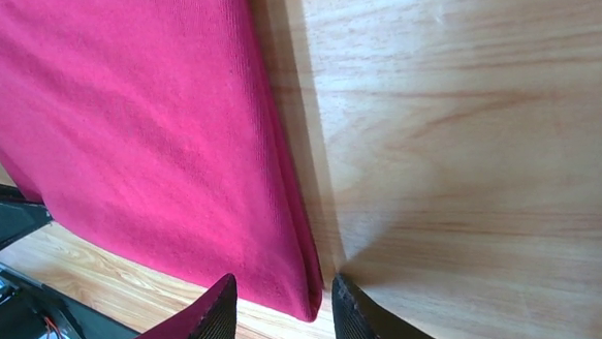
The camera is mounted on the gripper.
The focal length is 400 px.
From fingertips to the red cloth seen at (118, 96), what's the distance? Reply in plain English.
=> From the fingertips, the distance to the red cloth seen at (118, 96) comes to 9.6 centimeters.
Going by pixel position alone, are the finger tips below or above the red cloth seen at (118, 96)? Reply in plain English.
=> In the shot, the finger tips are below the red cloth seen at (118, 96).
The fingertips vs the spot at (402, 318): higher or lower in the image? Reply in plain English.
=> The fingertips are higher in the image.
